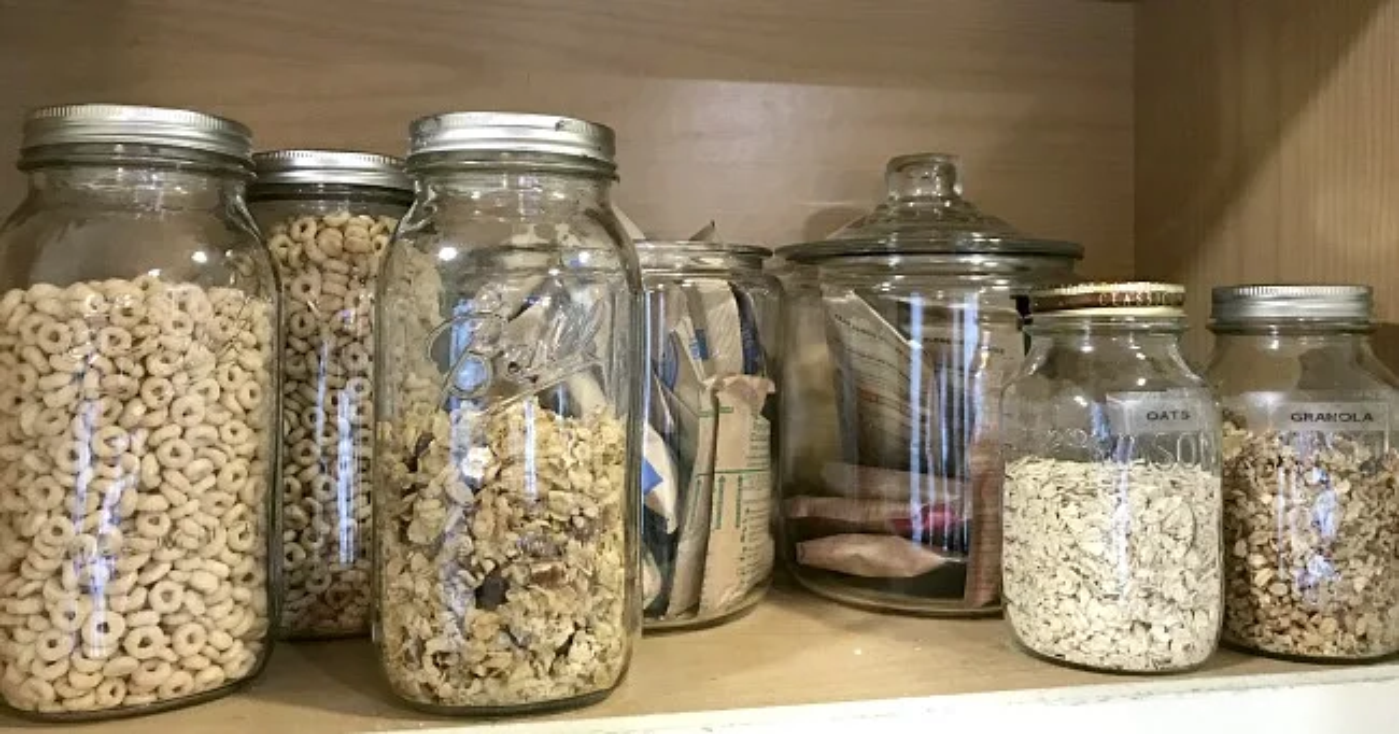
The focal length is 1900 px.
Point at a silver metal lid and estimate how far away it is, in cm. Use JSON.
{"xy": [136, 128], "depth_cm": 75.5}
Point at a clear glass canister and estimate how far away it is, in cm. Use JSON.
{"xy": [509, 422], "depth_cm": 74.7}
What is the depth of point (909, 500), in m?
0.912
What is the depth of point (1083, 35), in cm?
113.2
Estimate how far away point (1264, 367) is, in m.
0.849
